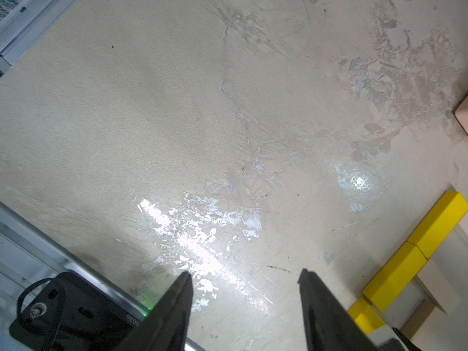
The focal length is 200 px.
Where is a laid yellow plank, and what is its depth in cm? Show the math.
Position in the image: (451, 207)
Edge pixels: (418, 248), (461, 195)
Size in the image = sqrt((461 - 418)^2 + (248 - 195)^2) = 68 px
Physical size: about 9.0 cm
Distance = focal length * physical size / size in the image = 200 * 9.0 / 68 = 26.5 cm
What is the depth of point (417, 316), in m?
0.281
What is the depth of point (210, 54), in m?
0.209
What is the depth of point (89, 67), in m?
0.189
